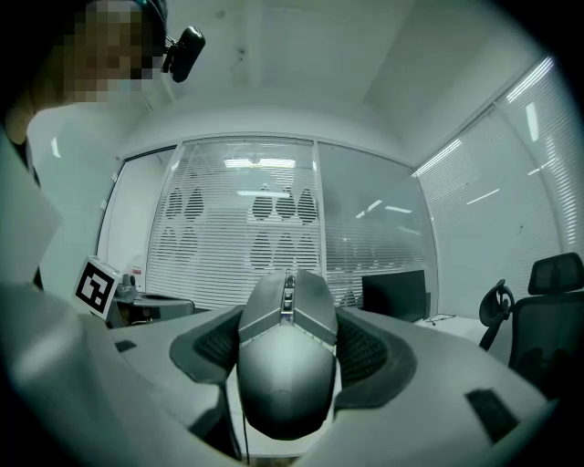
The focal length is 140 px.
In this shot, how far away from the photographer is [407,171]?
3.806 ft

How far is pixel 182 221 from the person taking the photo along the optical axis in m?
0.83

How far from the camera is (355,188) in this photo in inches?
40.30

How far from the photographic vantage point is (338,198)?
0.99 metres

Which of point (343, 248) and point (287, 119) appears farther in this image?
point (287, 119)

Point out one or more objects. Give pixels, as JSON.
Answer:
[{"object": "mouse", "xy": [285, 366]}]

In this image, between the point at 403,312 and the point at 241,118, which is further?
the point at 241,118

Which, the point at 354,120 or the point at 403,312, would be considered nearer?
the point at 403,312

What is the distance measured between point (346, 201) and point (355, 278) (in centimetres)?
57.1

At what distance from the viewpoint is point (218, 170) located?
938 mm

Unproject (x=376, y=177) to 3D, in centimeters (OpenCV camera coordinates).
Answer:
(76.5, -53.1, 107.8)

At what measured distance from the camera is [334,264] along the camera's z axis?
34.60 inches

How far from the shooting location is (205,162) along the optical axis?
0.94m

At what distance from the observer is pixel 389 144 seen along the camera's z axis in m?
1.21

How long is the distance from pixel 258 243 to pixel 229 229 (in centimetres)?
21.9

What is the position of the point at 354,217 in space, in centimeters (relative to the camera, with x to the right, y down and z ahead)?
(46.6, -13.7, 96.7)

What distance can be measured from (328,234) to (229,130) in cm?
123.3

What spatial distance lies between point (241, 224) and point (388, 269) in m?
1.12
